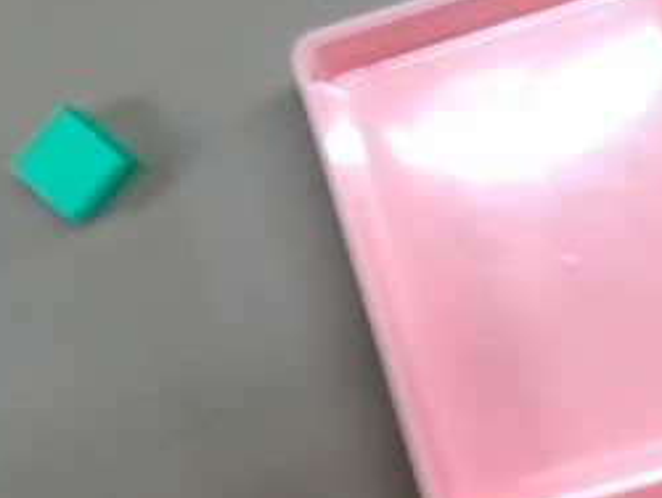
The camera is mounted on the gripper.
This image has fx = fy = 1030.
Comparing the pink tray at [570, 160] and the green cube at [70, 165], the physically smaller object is the green cube.
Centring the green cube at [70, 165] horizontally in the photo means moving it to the right.
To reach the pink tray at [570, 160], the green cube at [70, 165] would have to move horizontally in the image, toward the right.
